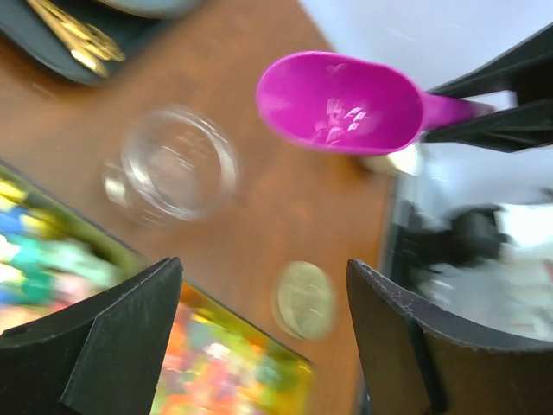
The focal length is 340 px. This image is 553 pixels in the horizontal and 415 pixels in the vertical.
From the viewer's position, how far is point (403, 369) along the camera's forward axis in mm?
81

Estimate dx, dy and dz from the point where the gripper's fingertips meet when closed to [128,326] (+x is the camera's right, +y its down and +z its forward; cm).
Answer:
(-3.5, 0.8, -5.4)

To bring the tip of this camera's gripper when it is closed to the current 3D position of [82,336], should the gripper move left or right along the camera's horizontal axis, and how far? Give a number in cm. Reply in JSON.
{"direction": "left", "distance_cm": 3.5}

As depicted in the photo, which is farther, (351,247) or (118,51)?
(351,247)

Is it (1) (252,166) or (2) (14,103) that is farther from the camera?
(1) (252,166)

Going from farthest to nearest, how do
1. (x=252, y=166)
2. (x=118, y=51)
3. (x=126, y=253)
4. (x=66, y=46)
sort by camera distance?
1. (x=252, y=166)
2. (x=118, y=51)
3. (x=66, y=46)
4. (x=126, y=253)

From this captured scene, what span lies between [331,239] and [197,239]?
0.203 m

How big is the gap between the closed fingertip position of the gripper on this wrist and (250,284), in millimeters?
193

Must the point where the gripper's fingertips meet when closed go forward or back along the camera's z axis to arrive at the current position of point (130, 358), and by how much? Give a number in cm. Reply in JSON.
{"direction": "back", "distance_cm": 5.2}

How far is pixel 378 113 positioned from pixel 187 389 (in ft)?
0.777

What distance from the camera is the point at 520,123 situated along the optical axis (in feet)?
0.696

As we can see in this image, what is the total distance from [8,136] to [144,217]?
0.104m

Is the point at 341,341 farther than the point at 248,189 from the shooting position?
Yes

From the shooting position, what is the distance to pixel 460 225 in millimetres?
498

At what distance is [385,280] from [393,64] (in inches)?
25.40

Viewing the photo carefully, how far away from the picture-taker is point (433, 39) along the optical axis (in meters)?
0.599

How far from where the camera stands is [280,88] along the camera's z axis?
7.07 inches

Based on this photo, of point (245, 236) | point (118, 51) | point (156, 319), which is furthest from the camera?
point (245, 236)

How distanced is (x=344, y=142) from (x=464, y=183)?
0.738m

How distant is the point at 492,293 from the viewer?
2.868ft

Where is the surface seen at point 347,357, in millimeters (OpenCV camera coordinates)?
(80, 179, 408)

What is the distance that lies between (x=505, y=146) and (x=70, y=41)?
0.345m

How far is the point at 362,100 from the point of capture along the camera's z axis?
197 millimetres

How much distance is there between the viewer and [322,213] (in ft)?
1.479

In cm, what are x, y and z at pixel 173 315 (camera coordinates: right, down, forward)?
(-4.4, 4.2, 13.6)

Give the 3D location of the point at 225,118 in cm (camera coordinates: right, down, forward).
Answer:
(-6.2, -10.2, 37.1)

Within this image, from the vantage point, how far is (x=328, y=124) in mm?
194
